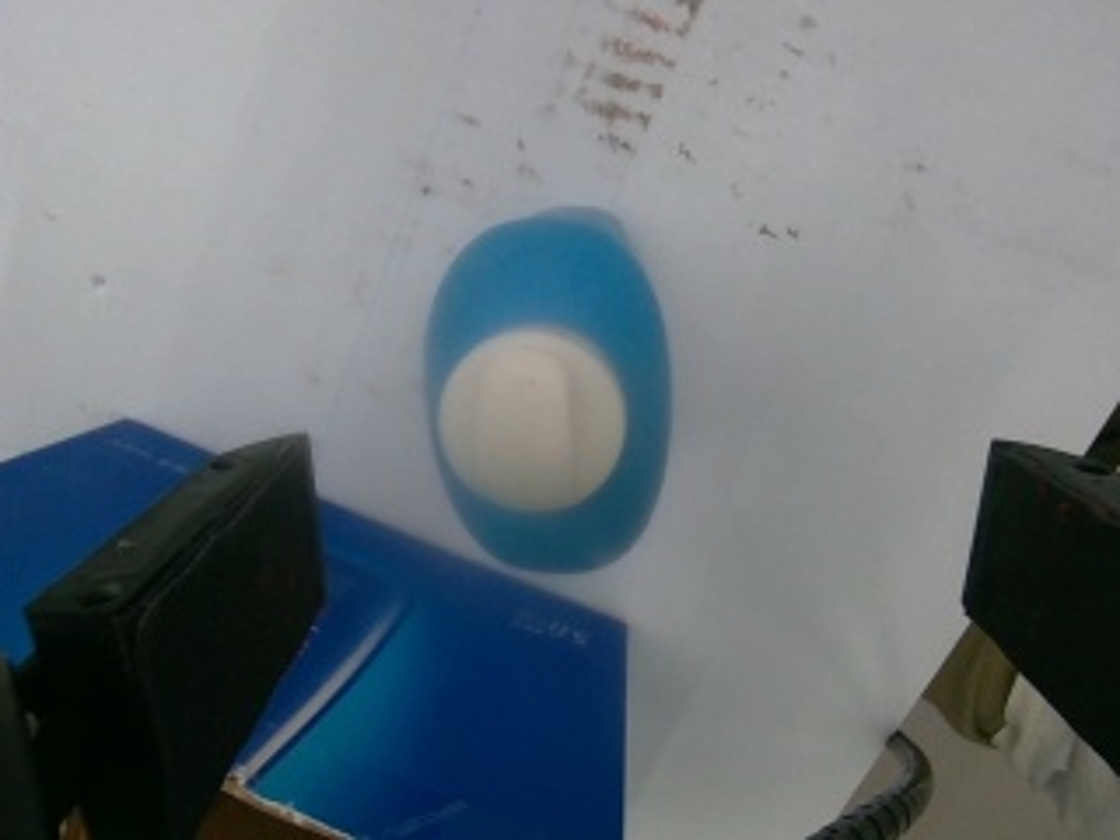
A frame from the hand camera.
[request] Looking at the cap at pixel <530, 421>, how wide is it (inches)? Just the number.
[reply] 1.3
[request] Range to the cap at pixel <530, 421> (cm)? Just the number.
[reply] 12.4
